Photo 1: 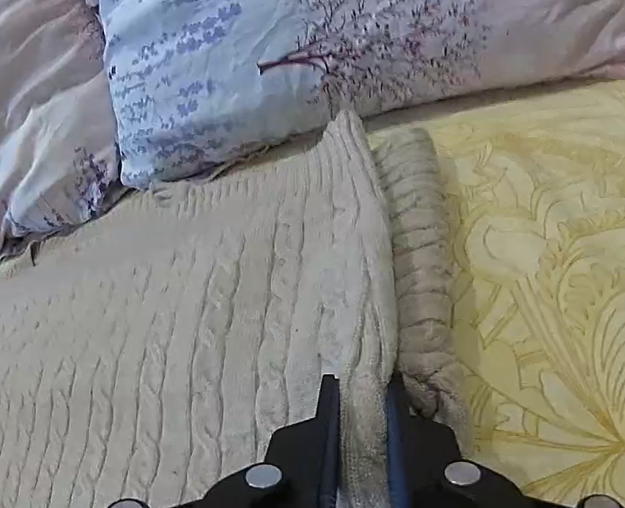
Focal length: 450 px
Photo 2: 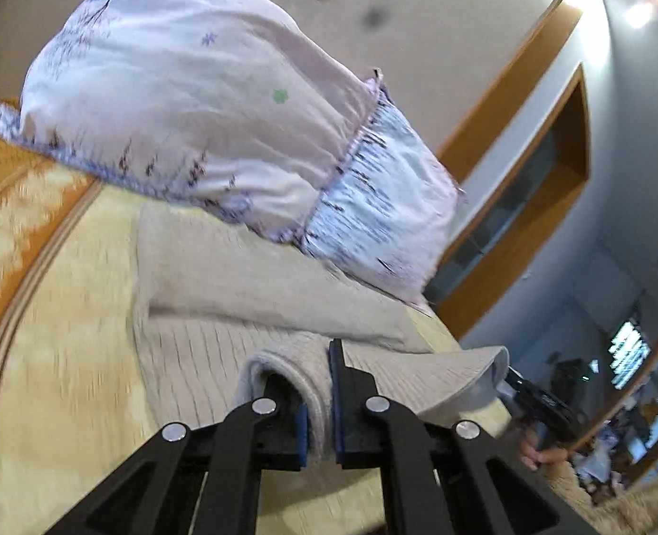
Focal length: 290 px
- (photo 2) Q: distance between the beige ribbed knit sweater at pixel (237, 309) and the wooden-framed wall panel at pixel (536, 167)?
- 206.3 cm
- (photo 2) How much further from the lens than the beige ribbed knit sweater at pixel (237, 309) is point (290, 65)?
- 7.3 cm
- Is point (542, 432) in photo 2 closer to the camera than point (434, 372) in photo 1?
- nope
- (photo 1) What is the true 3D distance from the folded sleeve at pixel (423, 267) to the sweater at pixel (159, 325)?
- 11.7 cm
